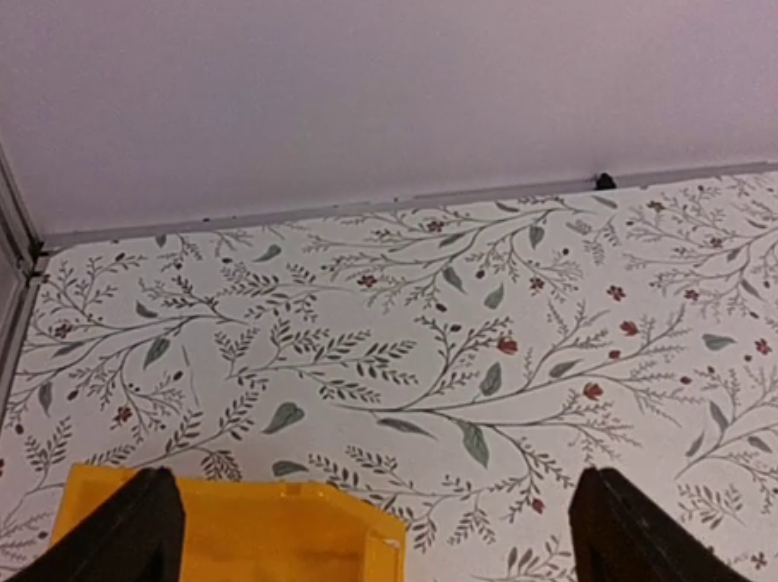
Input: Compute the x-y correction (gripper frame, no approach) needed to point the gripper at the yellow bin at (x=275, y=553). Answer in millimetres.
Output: left 59 mm; down 223 mm
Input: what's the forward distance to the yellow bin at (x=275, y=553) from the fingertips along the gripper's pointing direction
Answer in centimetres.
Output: 11.9 cm
